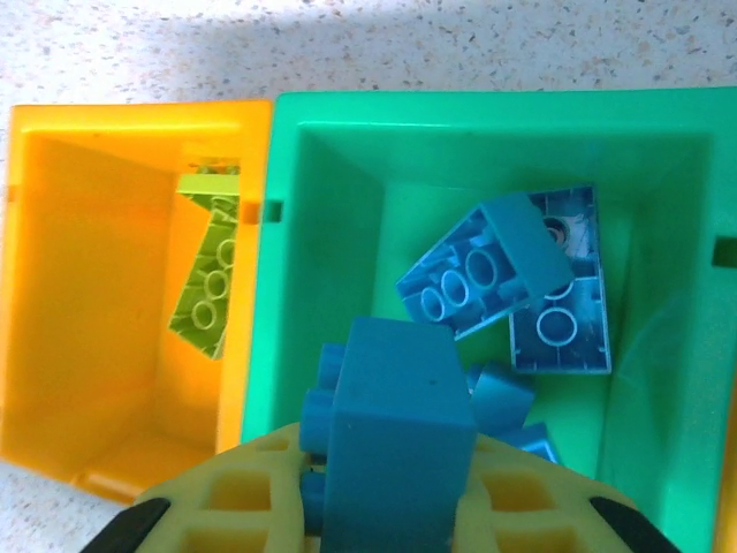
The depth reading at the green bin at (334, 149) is fifteen centimetres.
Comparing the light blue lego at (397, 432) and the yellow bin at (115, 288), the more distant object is the yellow bin.
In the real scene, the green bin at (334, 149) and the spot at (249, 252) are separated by four centimetres, point to point.
